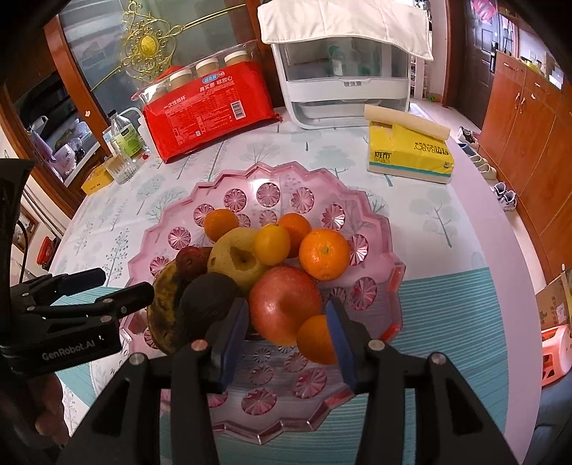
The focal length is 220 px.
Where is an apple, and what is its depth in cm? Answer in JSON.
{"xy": [285, 297], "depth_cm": 16.1}
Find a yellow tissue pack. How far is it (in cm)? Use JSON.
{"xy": [400, 151], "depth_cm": 25.4}
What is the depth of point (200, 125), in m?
0.398
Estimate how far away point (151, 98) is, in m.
0.339
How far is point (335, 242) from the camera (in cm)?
17.6
